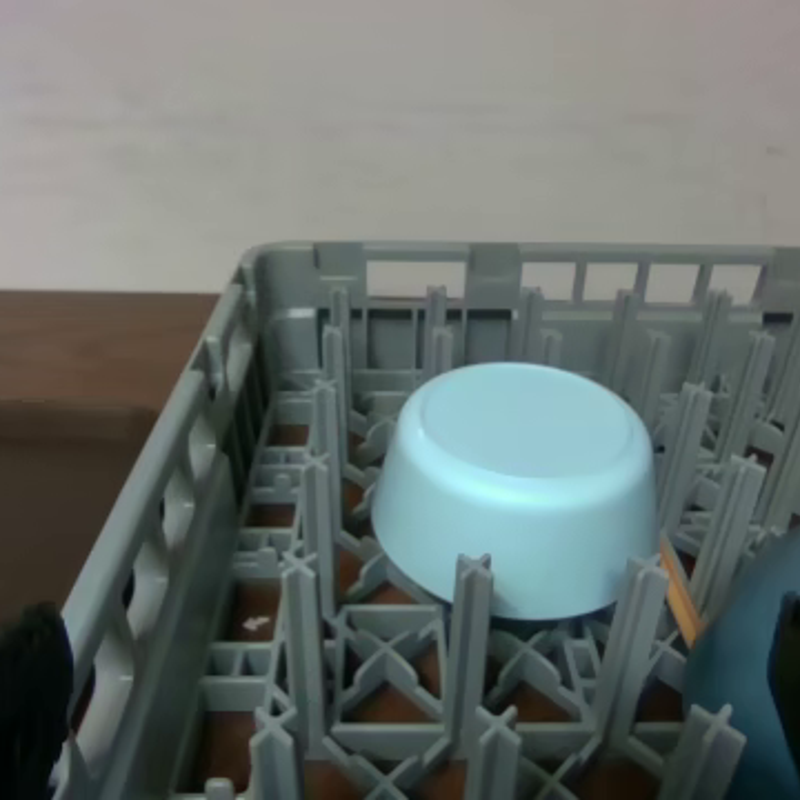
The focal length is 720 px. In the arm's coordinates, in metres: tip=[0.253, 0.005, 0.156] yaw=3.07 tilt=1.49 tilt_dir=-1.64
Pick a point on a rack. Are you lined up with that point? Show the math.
Rack: pixel (181, 534)
Going straight down, the gripper lands: below the picture
Offset right in the picture ≈ -0.083 m
Offset up in the picture ≈ 0.140 m
Picture right, in the arm's axes = (cos(yaw), sin(yaw)) = (cos(3.07), sin(3.07)) = (-0.997, 0.072)
Picture up, in the arm's axes = (-sin(yaw), cos(yaw)) = (-0.072, -0.997)
Move = offset right * picture right + offset up * picture up = -0.083 * (-0.997, 0.072) + 0.140 * (-0.072, -0.997) = (0.073, -0.146) m
New position = tip + move = (0.253, 0.005) + (0.073, -0.146) = (0.326, -0.141) m
Distance to move = sqrt(0.073^2 + (-0.146)^2) = 0.163 m
Lined up (within 0.02 m)? 0.163 >= 0.02, so no
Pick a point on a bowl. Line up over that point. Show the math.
Bowl: pixel (512, 512)
Going straight down, the gripper lands: below the picture
Offset right in the picture ≈ 0.035 m
Offset up in the picture ≈ 0.127 m
Picture right, in the arm's axes = (cos(yaw), sin(yaw)) = (cos(3.07), sin(3.07)) = (-0.997, 0.072)
Picture up, in the arm's axes = (-sin(yaw), cos(yaw)) = (-0.072, -0.997)
Move = offset right * picture right + offset up * picture up = 0.035 * (-0.997, 0.072) + 0.127 * (-0.072, -0.997) = (-0.044, -0.124) m
New position = tip + move = (0.253, 0.005) + (-0.044, -0.124) = (0.209, -0.119) m
Distance to move = sqrt((-0.044)^2 + (-0.124)^2) = 0.132 m
Lined up to begin with (within 0.02 m)? 0.132 >= 0.02, so no
